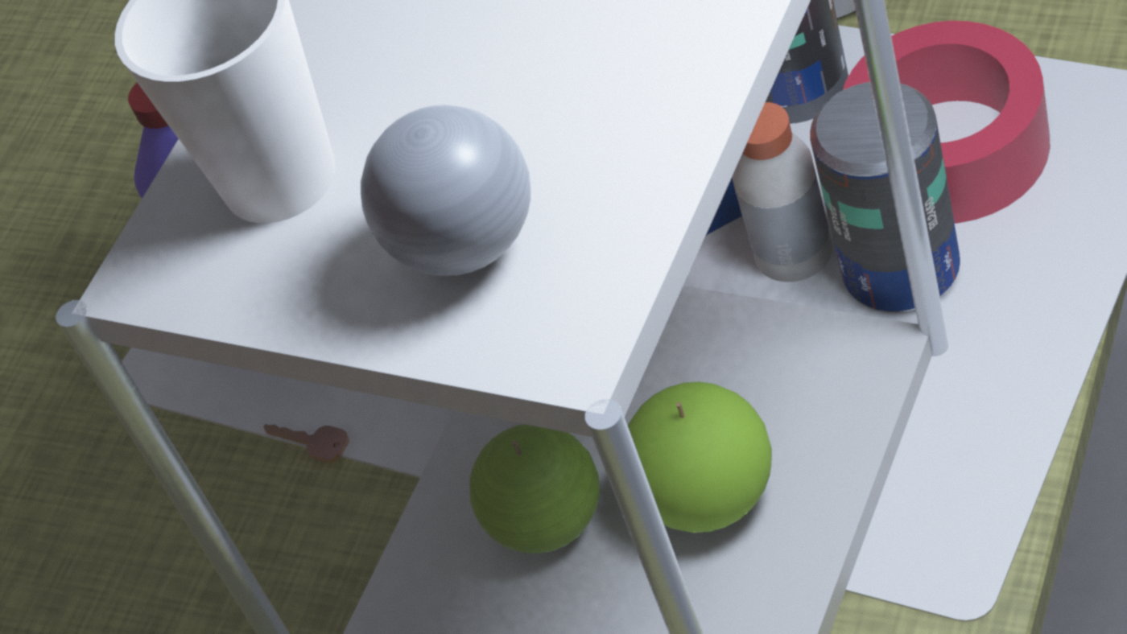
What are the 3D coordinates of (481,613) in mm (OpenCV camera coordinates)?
(-42, 153, 1238)

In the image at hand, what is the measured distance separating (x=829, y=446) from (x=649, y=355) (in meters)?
0.347

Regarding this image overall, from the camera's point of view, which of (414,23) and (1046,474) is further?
(1046,474)

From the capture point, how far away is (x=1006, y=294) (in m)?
1.309

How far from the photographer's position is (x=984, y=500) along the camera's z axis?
4.034 ft

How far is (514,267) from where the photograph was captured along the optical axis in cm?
94.9

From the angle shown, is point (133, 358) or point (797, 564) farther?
point (133, 358)

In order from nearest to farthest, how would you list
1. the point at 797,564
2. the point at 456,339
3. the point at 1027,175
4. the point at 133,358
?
the point at 456,339
the point at 797,564
the point at 1027,175
the point at 133,358

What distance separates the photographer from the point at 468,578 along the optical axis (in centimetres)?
125.4

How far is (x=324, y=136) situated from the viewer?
0.989 metres

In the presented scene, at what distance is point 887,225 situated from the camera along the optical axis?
1257mm

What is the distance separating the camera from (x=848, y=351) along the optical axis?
1288mm

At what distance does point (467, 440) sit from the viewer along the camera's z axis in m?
1.311

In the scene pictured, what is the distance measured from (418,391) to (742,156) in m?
0.407

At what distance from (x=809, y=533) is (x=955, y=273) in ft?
0.612

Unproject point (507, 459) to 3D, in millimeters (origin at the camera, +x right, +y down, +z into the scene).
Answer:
(-28, 72, 1218)

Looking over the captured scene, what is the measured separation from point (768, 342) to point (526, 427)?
0.154m
